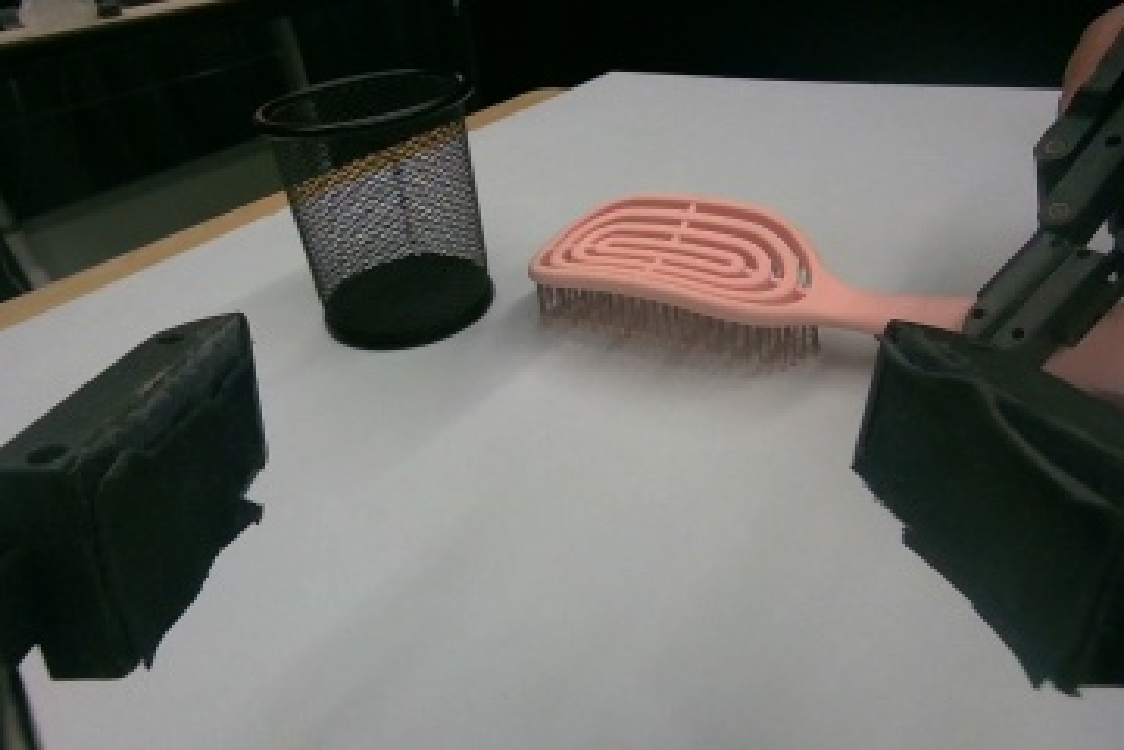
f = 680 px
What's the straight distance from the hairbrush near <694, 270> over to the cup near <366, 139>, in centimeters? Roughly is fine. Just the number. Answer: 13
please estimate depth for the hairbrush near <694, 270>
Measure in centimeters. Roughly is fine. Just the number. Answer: 26
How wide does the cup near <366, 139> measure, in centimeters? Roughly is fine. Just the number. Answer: 8
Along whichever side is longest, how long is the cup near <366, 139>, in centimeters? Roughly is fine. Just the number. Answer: 13
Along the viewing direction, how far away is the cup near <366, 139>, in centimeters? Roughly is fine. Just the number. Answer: 25
